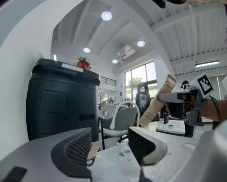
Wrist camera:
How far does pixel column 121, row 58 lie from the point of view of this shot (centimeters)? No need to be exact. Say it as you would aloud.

Five hundred sixty-six centimetres.

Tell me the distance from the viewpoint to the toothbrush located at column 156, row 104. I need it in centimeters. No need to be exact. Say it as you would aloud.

Twenty centimetres.

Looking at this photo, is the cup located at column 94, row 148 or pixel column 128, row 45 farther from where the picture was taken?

Pixel column 128, row 45.

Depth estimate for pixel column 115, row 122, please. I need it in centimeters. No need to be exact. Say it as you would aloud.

Sixty-seven centimetres.

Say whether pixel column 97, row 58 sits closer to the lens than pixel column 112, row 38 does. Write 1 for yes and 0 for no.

0

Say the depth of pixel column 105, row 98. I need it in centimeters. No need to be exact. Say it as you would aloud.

Six hundred ninety-eight centimetres.

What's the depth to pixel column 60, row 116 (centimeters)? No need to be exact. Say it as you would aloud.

Thirty-two centimetres.

